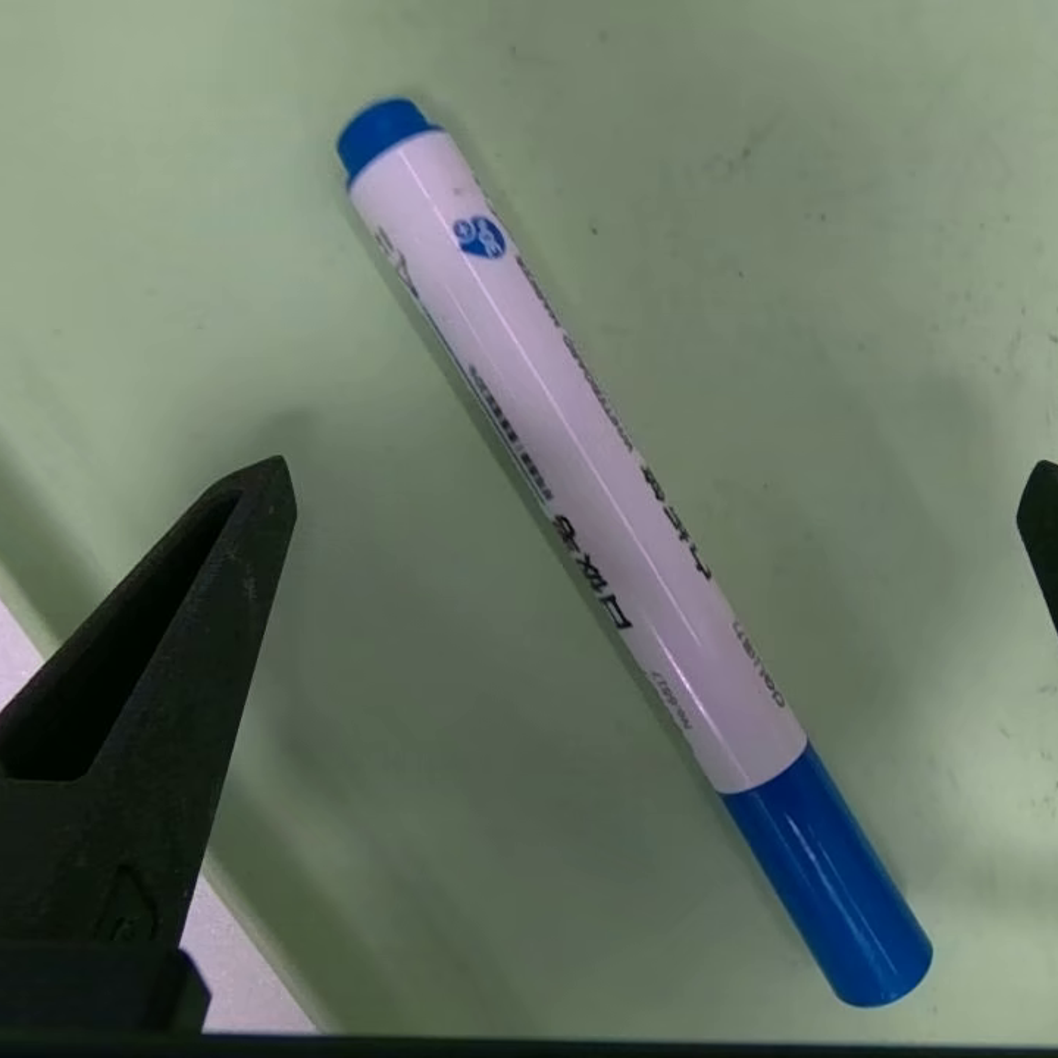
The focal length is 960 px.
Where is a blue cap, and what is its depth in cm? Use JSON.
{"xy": [839, 898], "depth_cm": 13.7}
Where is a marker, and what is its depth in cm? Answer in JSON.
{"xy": [428, 215], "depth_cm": 12.5}
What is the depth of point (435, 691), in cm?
14.4
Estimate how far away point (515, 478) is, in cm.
14.4
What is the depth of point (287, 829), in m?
0.14
